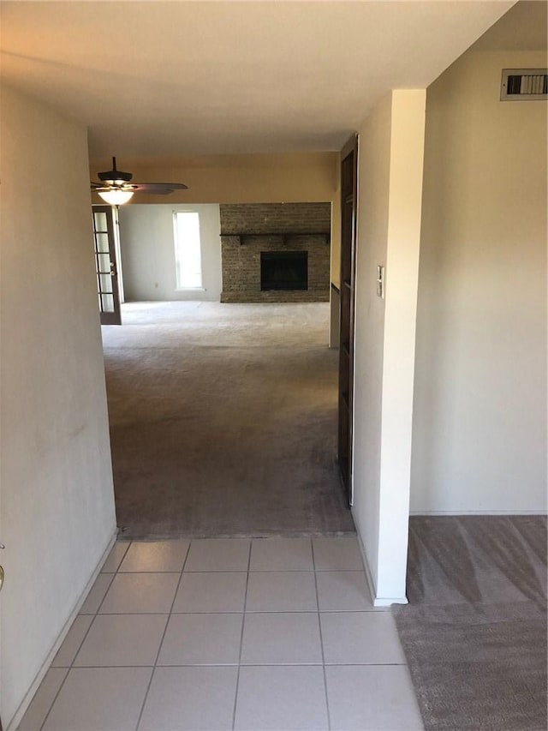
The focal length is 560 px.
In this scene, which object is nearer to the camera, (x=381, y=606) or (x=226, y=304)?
(x=381, y=606)

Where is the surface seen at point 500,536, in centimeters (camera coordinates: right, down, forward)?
(116, 87, 284)

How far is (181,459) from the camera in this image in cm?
390

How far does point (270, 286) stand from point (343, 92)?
10607 millimetres

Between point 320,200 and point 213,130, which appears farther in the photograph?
point 320,200

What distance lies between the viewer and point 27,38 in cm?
139

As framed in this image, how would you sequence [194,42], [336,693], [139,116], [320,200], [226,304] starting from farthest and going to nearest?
[226,304], [320,200], [139,116], [336,693], [194,42]

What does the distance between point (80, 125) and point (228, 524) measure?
2084 millimetres

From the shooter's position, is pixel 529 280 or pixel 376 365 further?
pixel 529 280

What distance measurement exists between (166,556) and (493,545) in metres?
1.62

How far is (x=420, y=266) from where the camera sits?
2.82m

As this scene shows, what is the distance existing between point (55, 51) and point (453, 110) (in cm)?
191

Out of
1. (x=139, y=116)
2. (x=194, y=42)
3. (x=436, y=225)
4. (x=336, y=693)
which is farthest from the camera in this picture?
(x=436, y=225)

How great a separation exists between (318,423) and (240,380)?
1.59 m

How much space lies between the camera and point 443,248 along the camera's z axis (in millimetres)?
2805

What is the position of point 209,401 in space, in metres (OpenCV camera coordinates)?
(-0.61, 0.34, 5.22)

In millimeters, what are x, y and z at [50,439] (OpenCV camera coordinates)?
(-850, 279, 2109)

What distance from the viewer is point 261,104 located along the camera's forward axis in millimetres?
2090

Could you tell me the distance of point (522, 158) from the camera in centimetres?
271

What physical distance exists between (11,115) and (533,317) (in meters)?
2.50

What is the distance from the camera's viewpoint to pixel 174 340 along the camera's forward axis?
826 centimetres

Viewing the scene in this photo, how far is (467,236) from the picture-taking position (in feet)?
9.17

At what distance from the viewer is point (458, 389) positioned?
2.95 metres
